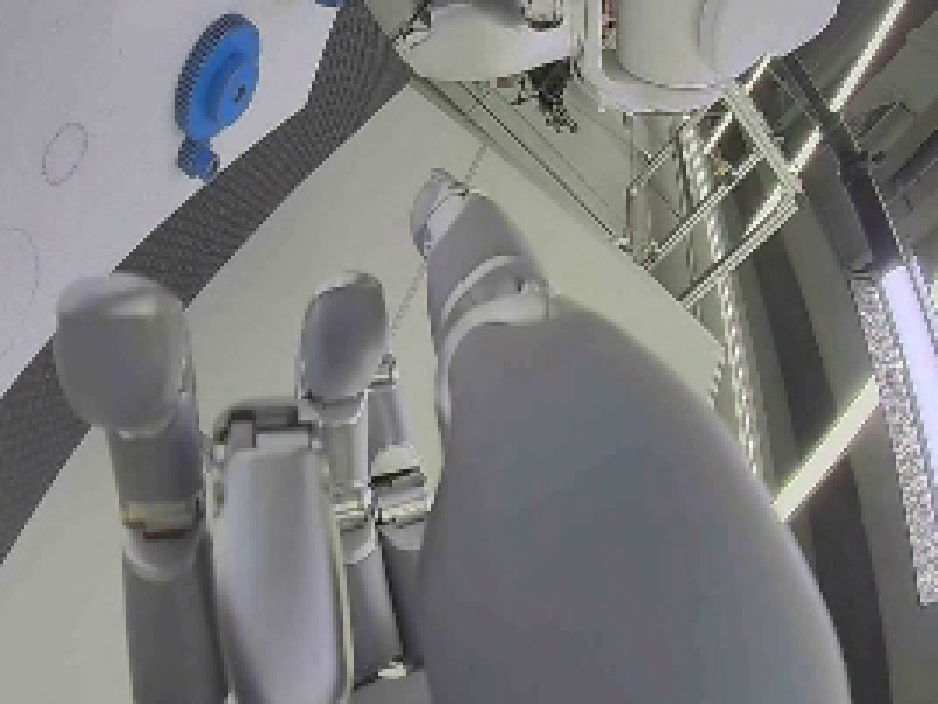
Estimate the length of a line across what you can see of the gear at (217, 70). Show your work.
True size ≈ 5.3 cm
Opposite edges: (217, 19), (217, 134)
Size in pixels = 134 − 19 = 115 px
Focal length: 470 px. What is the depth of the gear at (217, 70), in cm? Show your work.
Distance = focal length × true size ÷ size in pixels = 470 × 5.3 ÷ 115 = 21.7 cm
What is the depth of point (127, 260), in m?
0.252
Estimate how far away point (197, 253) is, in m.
0.363
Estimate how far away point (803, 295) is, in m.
2.422
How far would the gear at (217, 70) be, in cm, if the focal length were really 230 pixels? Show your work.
Distance = focal length × true size ÷ size in pixels = 230 × 5.3 ÷ 115 = 10.6 cm
